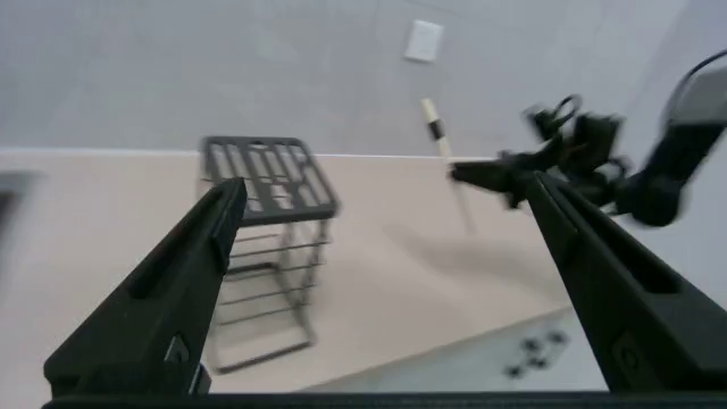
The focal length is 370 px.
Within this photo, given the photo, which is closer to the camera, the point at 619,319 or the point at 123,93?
the point at 619,319

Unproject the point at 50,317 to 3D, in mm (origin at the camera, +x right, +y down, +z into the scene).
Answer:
(-335, 119, 400)

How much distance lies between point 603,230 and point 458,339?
471mm

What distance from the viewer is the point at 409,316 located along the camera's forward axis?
0.547m

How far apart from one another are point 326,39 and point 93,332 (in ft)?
2.815

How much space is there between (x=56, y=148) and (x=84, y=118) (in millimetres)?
76

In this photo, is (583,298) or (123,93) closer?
(583,298)

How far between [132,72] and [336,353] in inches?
24.75

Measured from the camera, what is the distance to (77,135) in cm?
69.6

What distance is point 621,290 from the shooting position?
8.4 cm

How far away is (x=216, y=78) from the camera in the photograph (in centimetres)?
76.2

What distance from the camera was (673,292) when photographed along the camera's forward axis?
0.264ft

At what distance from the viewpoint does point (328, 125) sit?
93.9 centimetres

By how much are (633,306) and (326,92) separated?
87.8 cm

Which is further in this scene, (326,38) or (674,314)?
(326,38)

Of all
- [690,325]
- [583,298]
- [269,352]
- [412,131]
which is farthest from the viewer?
[412,131]

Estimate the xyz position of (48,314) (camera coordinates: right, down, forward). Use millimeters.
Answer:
(-341, 117, 403)

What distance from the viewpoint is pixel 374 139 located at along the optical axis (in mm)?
1029

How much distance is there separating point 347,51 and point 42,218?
65.9 cm

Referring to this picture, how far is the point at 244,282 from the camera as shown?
518mm

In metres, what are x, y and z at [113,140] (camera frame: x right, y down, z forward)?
(-0.486, -0.130, 0.726)

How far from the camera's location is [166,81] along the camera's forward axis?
2.370 ft

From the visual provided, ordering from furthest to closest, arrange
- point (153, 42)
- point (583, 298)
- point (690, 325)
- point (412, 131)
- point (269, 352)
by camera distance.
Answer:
point (412, 131) → point (153, 42) → point (269, 352) → point (583, 298) → point (690, 325)
